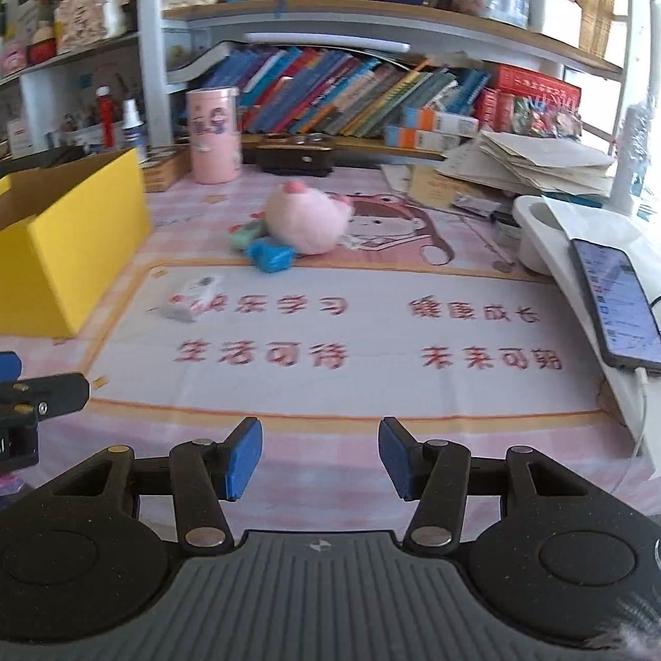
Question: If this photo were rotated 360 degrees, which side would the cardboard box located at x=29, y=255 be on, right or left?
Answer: left

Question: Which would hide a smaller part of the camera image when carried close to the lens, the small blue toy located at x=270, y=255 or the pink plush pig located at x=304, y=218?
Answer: the small blue toy

